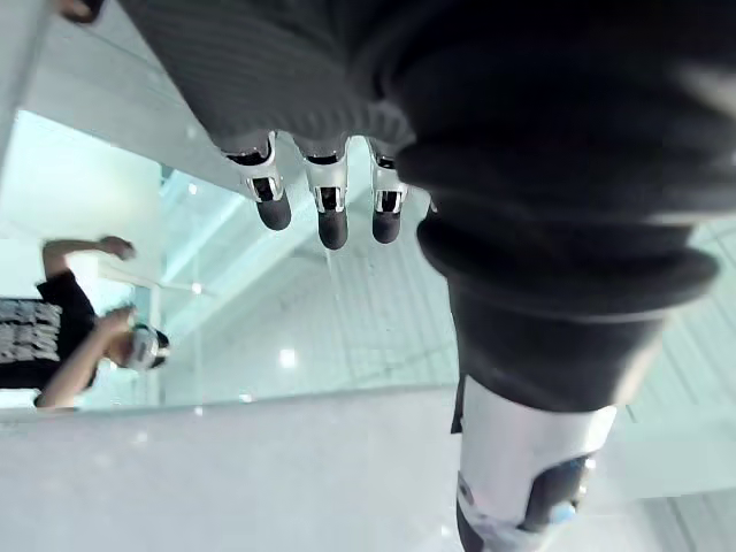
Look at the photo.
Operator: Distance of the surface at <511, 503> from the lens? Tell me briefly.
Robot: The surface at <511, 503> sits about 94 millimeters away.
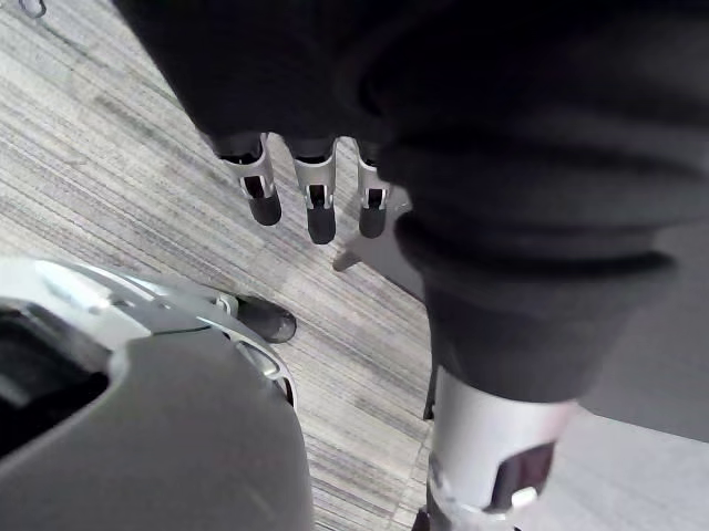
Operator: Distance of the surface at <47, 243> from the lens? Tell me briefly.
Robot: The surface at <47, 243> sits about 468 millimeters away.
